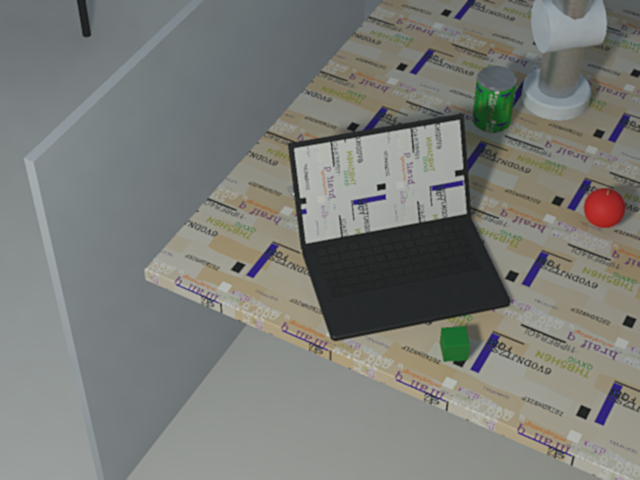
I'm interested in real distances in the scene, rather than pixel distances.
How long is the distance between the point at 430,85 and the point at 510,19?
0.283 meters

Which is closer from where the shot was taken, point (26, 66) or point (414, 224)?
point (414, 224)

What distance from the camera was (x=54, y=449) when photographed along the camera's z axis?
9.699 ft

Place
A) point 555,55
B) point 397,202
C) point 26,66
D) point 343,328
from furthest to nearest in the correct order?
point 26,66 > point 555,55 > point 397,202 > point 343,328

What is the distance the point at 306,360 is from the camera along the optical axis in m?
3.138

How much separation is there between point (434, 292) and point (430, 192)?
0.630 ft

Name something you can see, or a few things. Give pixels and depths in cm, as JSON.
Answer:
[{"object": "can", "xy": [494, 99], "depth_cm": 235.1}, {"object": "cube", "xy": [454, 343], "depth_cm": 200.6}]

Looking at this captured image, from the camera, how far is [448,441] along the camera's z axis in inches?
116.94

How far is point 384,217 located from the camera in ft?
7.225

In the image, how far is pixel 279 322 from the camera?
2088mm

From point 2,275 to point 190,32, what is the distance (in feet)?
3.906

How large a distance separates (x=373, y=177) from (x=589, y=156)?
458 mm

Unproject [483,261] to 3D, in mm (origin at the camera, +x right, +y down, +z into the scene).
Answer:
(280, 37, 2166)

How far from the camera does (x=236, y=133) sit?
276.5cm

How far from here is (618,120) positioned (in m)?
2.439

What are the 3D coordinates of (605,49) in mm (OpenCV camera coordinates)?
(584, -390, 2593)

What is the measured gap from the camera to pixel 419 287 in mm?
2125

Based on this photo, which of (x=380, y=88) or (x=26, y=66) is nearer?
(x=380, y=88)
